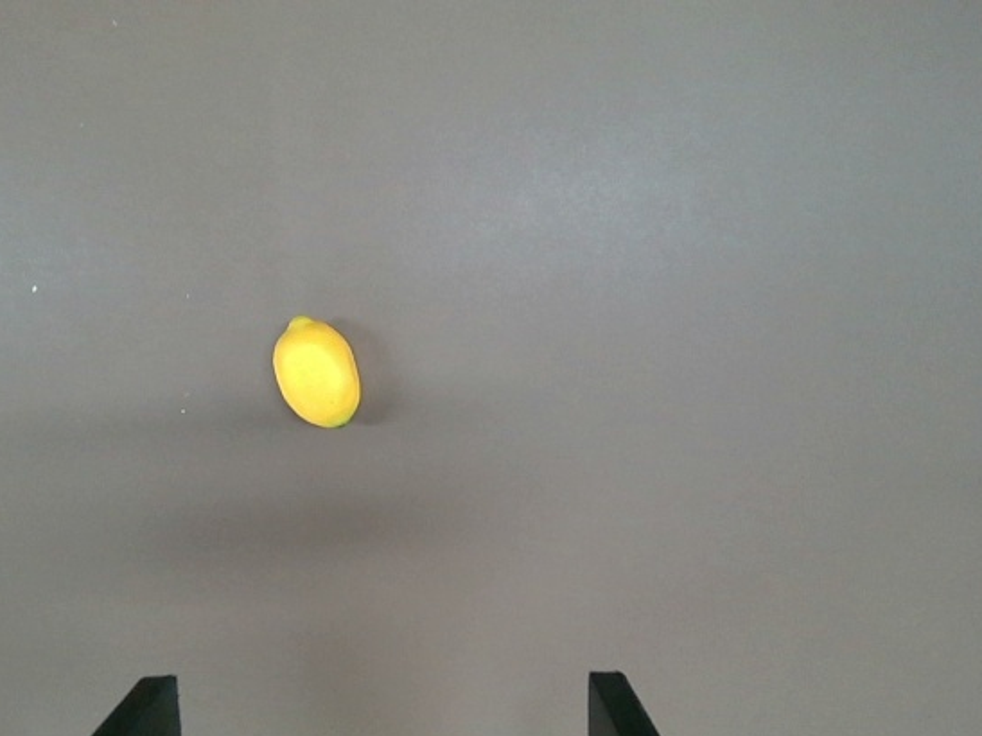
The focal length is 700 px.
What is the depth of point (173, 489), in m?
0.613
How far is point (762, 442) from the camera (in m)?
0.574
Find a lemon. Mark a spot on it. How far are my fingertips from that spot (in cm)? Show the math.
Where the fingertips would meet: pixel (384, 686), depth: about 16.4 cm
Lemon: pixel (315, 368), depth: about 53.1 cm
Ahead = object depth - fingertip depth = 53.1 - 16.4 = 36.7 cm
Right of the fingertips: about -7.7 cm
Down from the fingertips: about -10.9 cm
Distance = sqrt(ahead^2 + right^2 + down^2) = sqrt(36.7^2 + (-7.7)^2 + (-10.9)^2) = 39.1 cm
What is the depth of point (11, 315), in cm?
58.8
